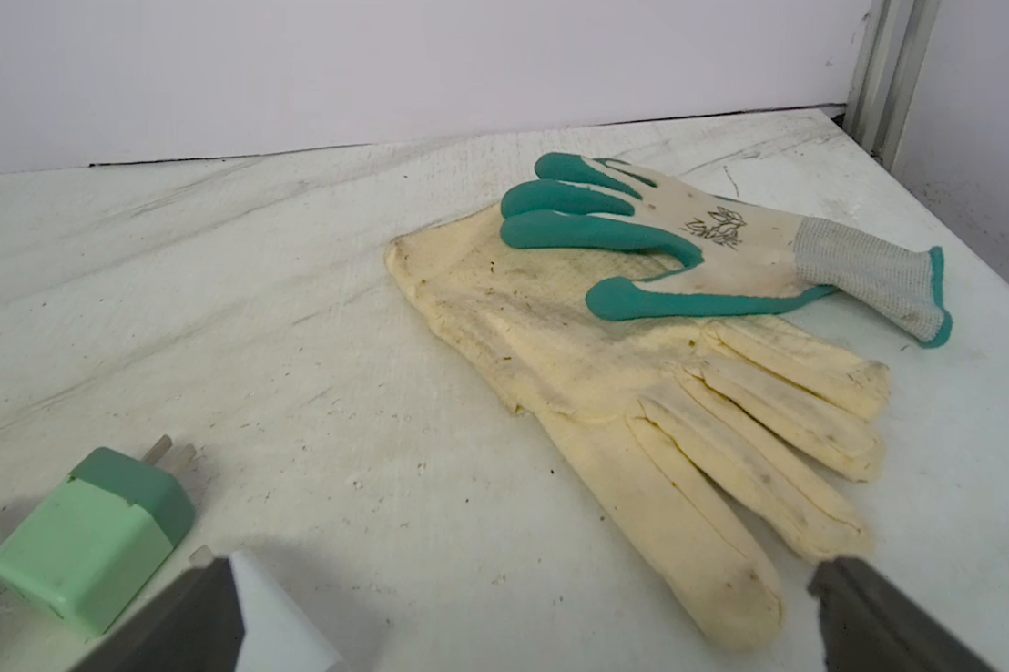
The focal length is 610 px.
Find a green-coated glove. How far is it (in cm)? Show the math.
Position in the image: (767, 260)
Endpoints: (502, 209), (950, 331)
Span in pixels = sqrt((950 - 502)^2 + (331 - 209)^2) = 464 px
Actual span ≈ 23.3 cm
Depth = focal length * actual span / span in pixels = 610 * 23.3 / 464 = 30.6 cm
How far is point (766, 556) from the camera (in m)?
0.21
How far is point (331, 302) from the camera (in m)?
0.34
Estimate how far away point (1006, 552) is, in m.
0.22
